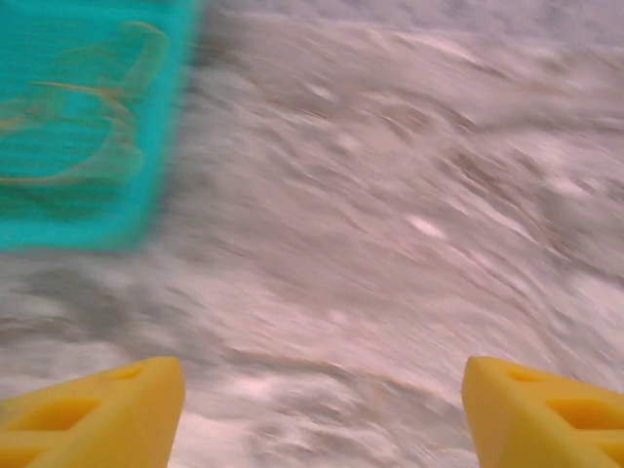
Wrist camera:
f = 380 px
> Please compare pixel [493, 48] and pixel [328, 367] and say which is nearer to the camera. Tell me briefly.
Depth-wise, of pixel [493, 48] and pixel [328, 367], the nearer is pixel [328, 367].
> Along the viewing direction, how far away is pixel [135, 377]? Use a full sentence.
As far as I can tell, pixel [135, 377] is 78 mm from the camera.
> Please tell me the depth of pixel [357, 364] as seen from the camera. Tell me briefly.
The camera sees pixel [357, 364] at a depth of 286 mm.
